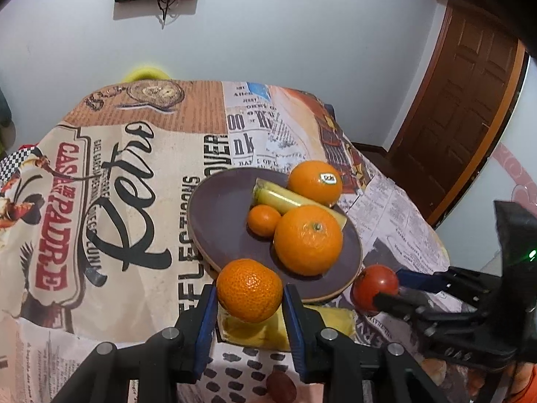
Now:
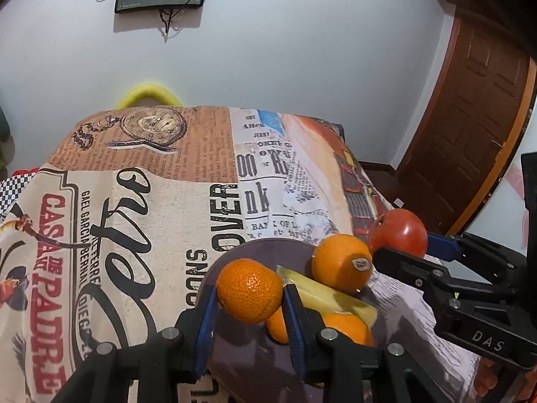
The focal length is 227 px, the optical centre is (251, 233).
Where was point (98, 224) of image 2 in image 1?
[109, 161]
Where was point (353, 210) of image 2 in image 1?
[330, 157]
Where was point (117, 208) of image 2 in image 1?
[126, 147]
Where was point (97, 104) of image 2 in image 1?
[97, 88]
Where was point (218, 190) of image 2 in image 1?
[210, 139]
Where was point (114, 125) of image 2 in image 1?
[122, 92]
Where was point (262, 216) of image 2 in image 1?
[248, 156]
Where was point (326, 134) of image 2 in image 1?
[309, 101]
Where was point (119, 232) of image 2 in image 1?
[127, 163]
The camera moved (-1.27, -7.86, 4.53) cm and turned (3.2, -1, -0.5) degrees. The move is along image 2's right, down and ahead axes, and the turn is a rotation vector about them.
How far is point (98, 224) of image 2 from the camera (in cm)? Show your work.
Same point in image 1: (109, 161)
Lens distortion: too large to triangulate
Depth ≈ 22.5 cm
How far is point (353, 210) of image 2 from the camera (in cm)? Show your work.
Same point in image 1: (330, 157)
Lens distortion: too large to triangulate
Depth ≈ 33.3 cm
